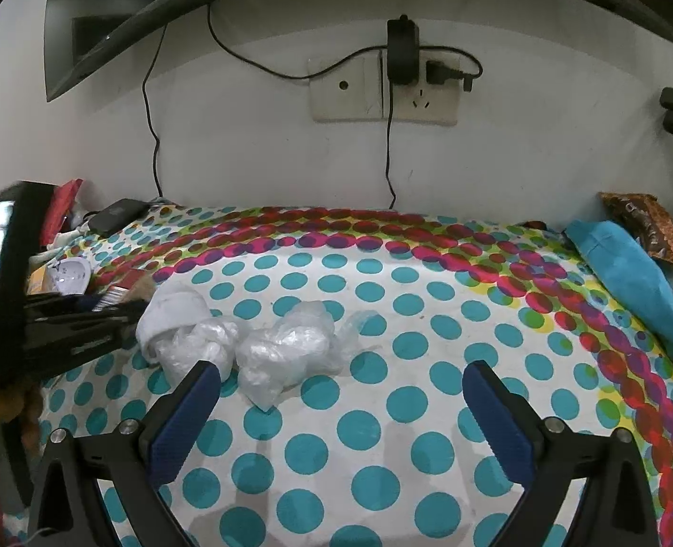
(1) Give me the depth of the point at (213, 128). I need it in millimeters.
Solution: 359 millimeters
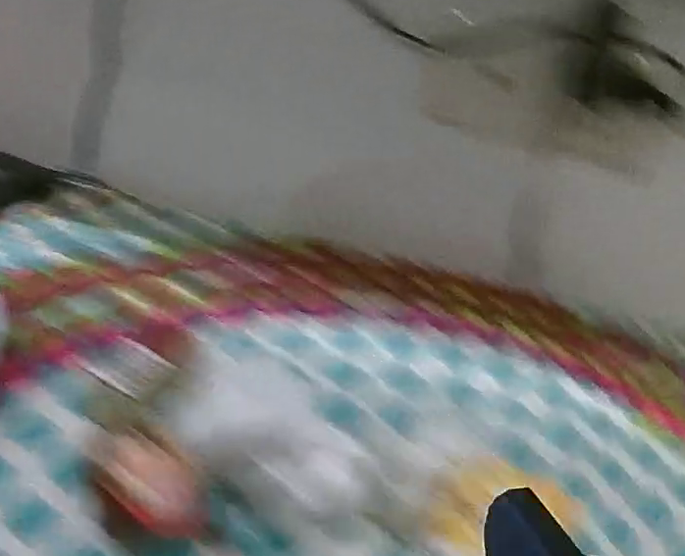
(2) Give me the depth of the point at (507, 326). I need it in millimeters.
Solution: 425 millimeters
